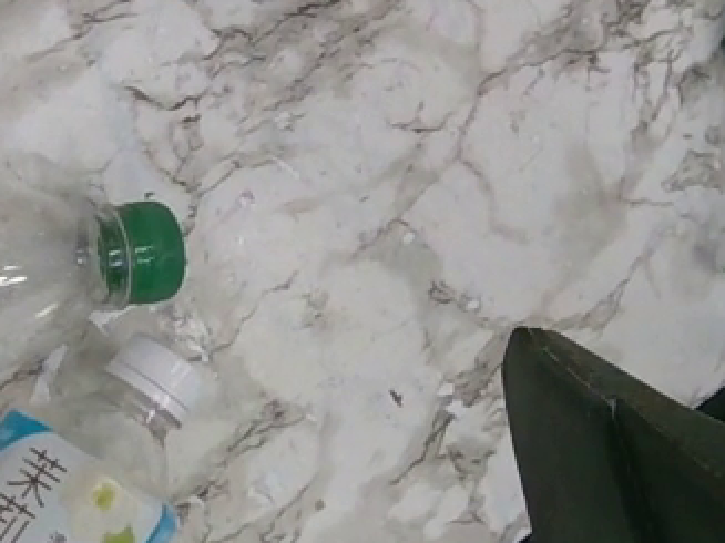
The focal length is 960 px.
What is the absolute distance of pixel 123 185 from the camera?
325mm

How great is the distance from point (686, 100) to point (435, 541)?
9.86 inches

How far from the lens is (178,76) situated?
0.33 metres

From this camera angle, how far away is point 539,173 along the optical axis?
438mm

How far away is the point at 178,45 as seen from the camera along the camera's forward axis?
13.11 inches

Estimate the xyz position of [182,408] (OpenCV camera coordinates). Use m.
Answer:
(-0.056, 0.042, 0.296)

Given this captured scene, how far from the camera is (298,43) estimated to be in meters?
0.36

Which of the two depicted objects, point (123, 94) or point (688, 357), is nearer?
point (123, 94)

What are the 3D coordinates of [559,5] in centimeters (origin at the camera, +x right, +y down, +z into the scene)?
(8.8, -12.0, 43.9)

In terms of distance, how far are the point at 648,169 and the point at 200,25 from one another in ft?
0.80

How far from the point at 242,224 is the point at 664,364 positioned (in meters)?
0.25

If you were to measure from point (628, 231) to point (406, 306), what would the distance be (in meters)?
0.14

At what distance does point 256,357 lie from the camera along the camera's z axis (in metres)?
0.36

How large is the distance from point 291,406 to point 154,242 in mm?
110

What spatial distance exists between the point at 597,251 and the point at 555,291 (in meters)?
0.03

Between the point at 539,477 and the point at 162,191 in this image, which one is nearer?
the point at 539,477

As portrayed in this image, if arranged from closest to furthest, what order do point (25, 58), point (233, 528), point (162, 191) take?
point (25, 58)
point (162, 191)
point (233, 528)

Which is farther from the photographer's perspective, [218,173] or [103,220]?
[218,173]

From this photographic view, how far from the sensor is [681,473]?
0.09 metres

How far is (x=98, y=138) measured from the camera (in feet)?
1.04

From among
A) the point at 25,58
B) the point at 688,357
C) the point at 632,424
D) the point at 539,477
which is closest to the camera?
the point at 632,424

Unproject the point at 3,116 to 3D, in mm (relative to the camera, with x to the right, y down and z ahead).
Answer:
(-116, -50, 299)

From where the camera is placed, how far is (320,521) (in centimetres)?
38.1
